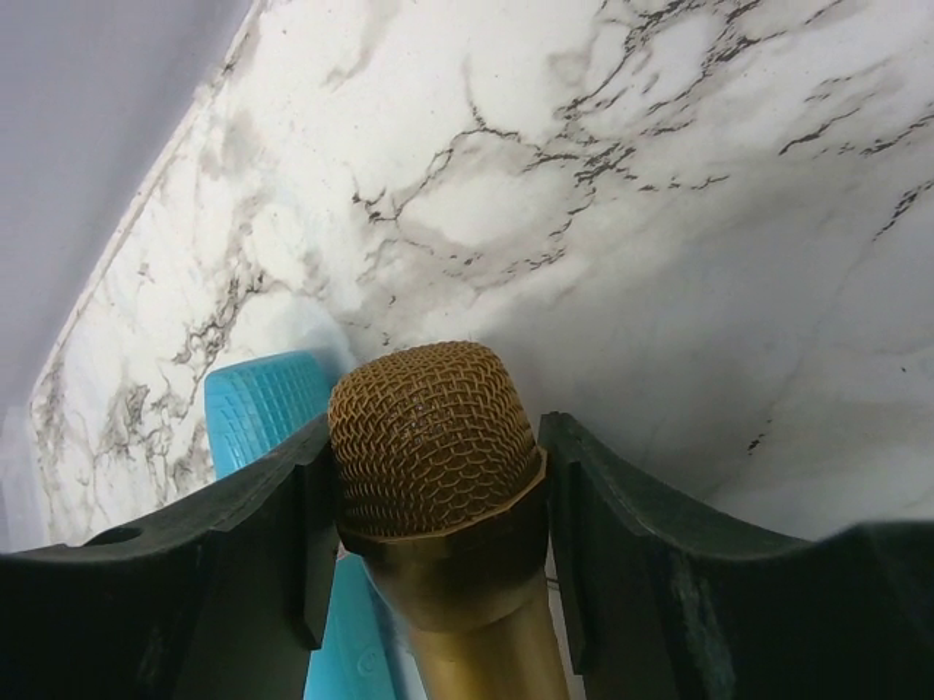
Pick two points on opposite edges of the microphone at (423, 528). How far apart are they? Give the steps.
Physical size ≈ 4.4 cm
Endpoints: (341, 537), (546, 516)
Size in the image = √((546 - 341)² + (537 - 516)²) = 206 px
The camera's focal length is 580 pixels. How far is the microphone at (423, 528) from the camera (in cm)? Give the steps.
Distance = focal length · physical size / size in the image = 580 · 4.4 / 206 = 12.4 cm
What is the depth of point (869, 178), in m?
0.103
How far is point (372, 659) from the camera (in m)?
0.200
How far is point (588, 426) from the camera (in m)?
0.148
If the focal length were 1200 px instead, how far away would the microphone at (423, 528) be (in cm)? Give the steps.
Distance = focal length · physical size / size in the image = 1200 · 4.4 / 206 = 25.6 cm
